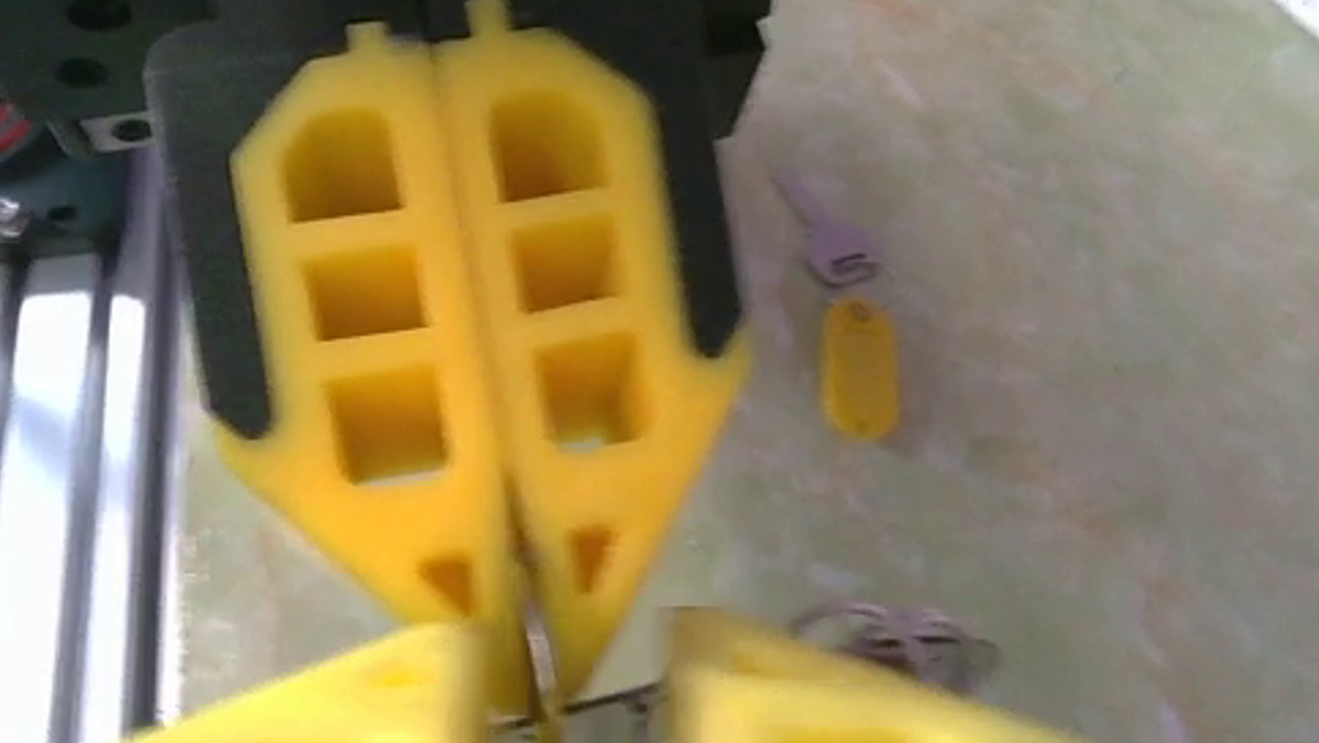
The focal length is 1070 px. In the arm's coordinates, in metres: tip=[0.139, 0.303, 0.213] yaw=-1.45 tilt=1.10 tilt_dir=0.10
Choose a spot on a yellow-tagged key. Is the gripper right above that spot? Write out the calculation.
Yellow-tagged key: pixel (858, 364)
Going straight down, the gripper lands at: (575, 676)
Error right in the picture ≈ 0.096 m
Error up in the picture ≈ 0.147 m
Picture right, in the arm's axes = (cos(yaw), sin(yaw)) = (cos(-1.45), sin(-1.45)) = (0.121, -0.993)
Picture up, in the arm's axes = (-sin(yaw), cos(yaw)) = (0.993, 0.121)
Move = error right × picture right + error up × picture up = 0.096 × (0.121, -0.993) + 0.147 × (0.993, 0.121) = (0.158, -0.078) m
Goal = tip + move = (0.139, 0.303) + (0.158, -0.078) = (0.297, 0.225) m
Distance to move = √(0.158² + (-0.078)²) = 0.176 m
Lined up (within 0.02 m)? 0.176 ≥ 0.02, so no
